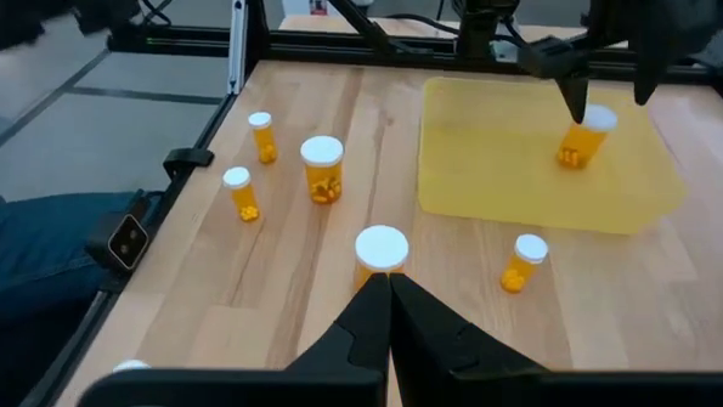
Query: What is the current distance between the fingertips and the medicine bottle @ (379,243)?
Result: Distance is 22.8 centimetres.
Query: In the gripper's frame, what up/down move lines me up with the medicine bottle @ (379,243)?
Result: Move 8.1 centimetres down.
